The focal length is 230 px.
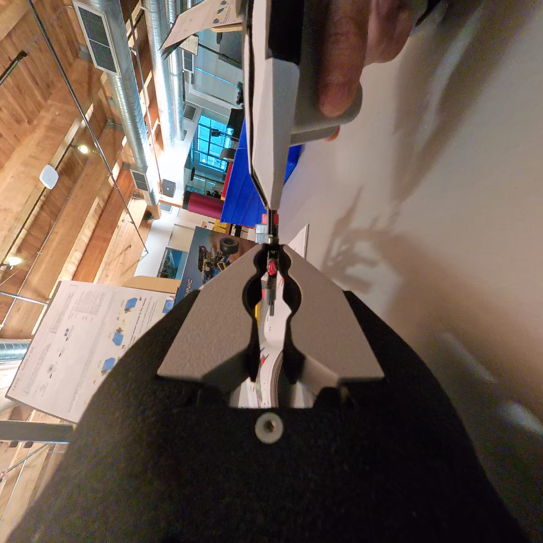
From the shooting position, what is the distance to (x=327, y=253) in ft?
0.701

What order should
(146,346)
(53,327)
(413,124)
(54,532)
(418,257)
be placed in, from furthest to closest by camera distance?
(53,327) > (413,124) > (418,257) > (146,346) > (54,532)

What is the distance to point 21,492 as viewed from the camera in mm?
4151

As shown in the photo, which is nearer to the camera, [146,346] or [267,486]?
[267,486]

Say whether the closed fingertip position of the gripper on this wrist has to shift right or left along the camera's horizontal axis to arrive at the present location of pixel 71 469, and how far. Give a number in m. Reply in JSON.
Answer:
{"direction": "left", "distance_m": 0.041}

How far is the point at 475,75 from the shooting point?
11.1 centimetres

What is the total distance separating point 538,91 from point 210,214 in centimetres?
67.0

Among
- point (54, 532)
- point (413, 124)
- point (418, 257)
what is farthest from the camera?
point (413, 124)

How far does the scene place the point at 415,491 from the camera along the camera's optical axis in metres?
0.041

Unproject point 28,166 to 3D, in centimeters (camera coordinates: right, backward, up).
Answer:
(-305.7, -287.2, 132.4)

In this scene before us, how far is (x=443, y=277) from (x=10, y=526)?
7387 mm

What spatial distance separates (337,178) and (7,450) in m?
6.571

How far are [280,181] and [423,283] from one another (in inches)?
3.51

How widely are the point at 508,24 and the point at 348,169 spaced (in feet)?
0.382

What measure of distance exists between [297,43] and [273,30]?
0.011m

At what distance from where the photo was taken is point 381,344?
7.3 centimetres

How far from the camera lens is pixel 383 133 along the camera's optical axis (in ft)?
0.564

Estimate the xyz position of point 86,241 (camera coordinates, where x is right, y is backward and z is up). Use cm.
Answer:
(-403.4, -498.0, 66.5)

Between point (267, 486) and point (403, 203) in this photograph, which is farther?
point (403, 203)

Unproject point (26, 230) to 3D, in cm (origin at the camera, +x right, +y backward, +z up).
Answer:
(-361.0, -336.0, 59.9)

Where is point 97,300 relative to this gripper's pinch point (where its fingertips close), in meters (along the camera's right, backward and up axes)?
(-0.420, -0.398, -0.084)

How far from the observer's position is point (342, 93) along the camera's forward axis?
0.353ft

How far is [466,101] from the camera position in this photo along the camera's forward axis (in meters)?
0.112

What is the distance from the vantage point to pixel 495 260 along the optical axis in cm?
8.6

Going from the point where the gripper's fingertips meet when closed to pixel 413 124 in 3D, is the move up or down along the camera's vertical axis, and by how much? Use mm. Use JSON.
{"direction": "up", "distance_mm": 79}

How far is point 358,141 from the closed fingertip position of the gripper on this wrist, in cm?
14.0

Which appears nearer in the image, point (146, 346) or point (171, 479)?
point (171, 479)
